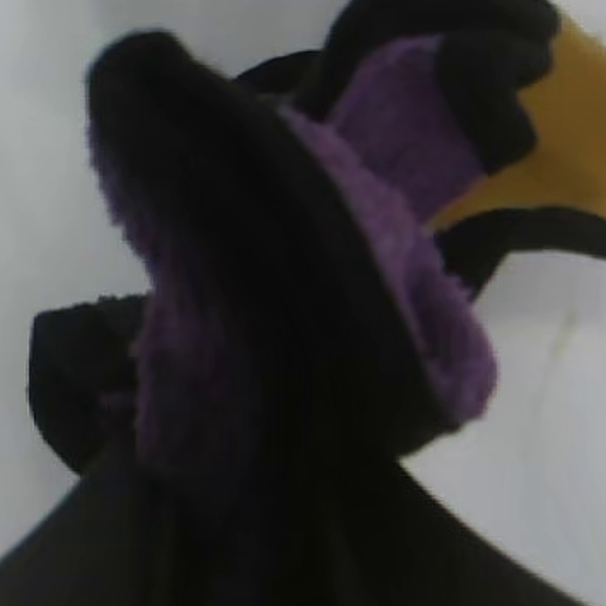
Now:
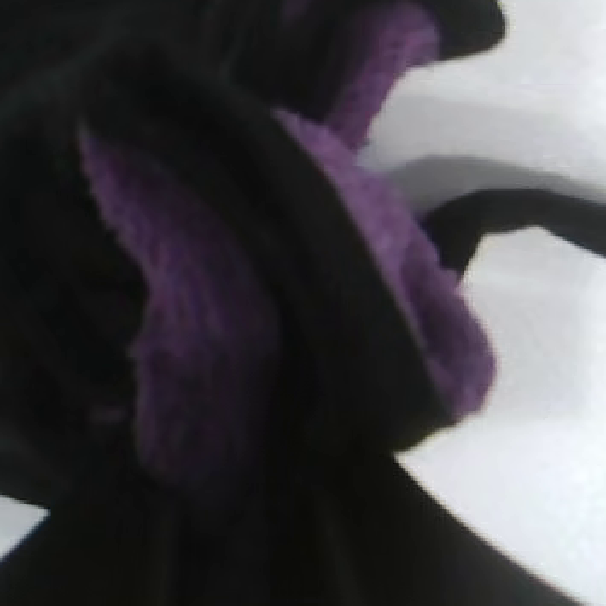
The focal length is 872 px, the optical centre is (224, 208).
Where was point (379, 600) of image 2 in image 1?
on the gripper
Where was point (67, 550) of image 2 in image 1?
on the gripper
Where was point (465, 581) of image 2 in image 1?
on the gripper
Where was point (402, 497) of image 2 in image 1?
on the gripper
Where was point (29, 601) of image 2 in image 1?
on the gripper
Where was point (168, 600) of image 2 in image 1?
on the gripper
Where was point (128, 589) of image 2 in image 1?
on the gripper
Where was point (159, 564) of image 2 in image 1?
on the gripper
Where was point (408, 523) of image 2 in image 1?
on the gripper
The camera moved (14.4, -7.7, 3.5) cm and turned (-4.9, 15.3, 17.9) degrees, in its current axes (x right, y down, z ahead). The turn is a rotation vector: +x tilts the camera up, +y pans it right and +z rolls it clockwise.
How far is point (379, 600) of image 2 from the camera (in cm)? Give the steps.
Same point in image 1: it moves with the camera, so can't triangulate
Depth ≈ 6.6 cm
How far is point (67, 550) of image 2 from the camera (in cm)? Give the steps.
Same point in image 1: it moves with the camera, so can't triangulate
Depth ≈ 7.5 cm
